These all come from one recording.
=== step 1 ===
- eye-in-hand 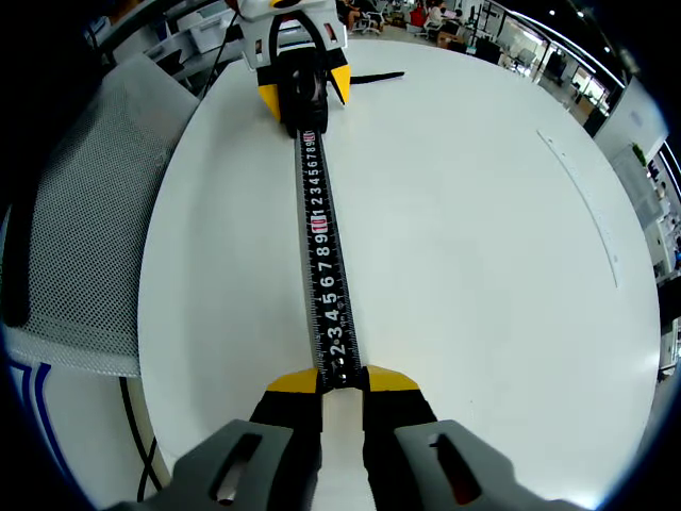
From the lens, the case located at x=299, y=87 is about 15.0 centimetres away.
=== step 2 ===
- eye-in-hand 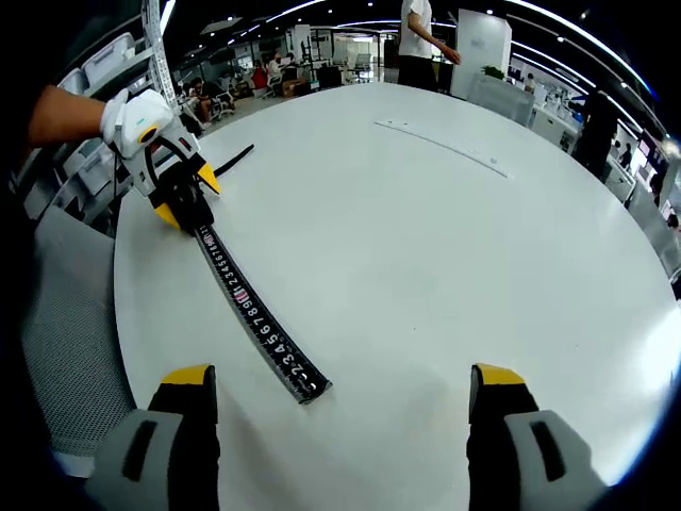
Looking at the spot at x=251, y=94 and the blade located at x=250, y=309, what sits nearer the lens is the blade located at x=250, y=309.
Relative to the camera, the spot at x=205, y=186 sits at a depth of 31.5 centimetres.
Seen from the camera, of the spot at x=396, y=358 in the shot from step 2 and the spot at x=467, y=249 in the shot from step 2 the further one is the spot at x=467, y=249 in the shot from step 2.
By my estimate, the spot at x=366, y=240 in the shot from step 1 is 15.7 centimetres from the camera.
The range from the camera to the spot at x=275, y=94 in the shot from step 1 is 17.4 centimetres.
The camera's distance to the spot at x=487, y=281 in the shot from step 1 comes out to 14.5 centimetres.
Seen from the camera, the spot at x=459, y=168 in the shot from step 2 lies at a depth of 29.9 centimetres.
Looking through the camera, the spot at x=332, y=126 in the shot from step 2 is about 41.8 centimetres away.
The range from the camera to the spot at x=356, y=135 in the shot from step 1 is 19.9 centimetres.
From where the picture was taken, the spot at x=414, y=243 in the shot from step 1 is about 15.6 centimetres away.
